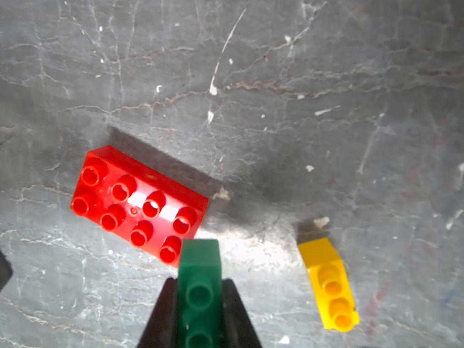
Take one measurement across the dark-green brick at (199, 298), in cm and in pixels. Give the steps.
Actual size ≈ 1.5 cm
Edges: (178, 298), (221, 298)
Apparent size = 221 - 178 = 43 px
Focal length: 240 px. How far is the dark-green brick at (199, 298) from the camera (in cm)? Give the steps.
Distance = focal length × actual size / apparent size = 240 × 1.5 / 43 = 8.4 cm
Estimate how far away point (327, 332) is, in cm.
13.4
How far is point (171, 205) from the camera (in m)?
0.116
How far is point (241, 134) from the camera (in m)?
0.121
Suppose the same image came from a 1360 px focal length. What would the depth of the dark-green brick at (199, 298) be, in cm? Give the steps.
Distance = focal length × actual size / apparent size = 1360 × 1.5 / 43 = 47.4 cm
